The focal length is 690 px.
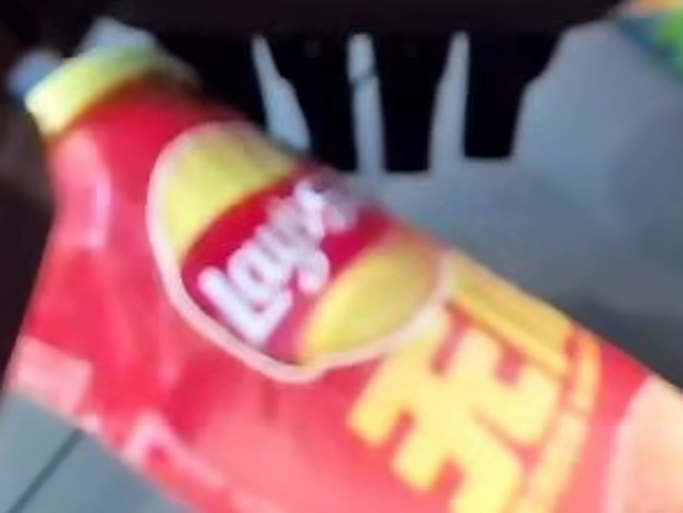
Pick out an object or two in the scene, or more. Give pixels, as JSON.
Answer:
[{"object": "red can", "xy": [438, 422]}]

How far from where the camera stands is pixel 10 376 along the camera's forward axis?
0.086m

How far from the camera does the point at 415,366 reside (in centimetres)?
10.9

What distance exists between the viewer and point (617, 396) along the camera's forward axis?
109 mm

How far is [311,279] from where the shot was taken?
0.371ft

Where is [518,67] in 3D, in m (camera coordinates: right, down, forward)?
(0.027, -0.029, 0.103)

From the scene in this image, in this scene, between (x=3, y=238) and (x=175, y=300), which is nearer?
(x=3, y=238)

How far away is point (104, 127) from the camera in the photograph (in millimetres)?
118

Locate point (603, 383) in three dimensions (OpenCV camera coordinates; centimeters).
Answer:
(4.2, 2.0, 11.0)

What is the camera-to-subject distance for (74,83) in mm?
121

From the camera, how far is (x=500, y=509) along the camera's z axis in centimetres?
10.4

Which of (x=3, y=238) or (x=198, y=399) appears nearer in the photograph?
(x=3, y=238)

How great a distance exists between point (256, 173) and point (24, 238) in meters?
0.046

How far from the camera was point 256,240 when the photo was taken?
115 millimetres

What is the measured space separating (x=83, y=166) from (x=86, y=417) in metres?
0.041

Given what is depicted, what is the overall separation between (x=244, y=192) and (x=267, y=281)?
16 mm
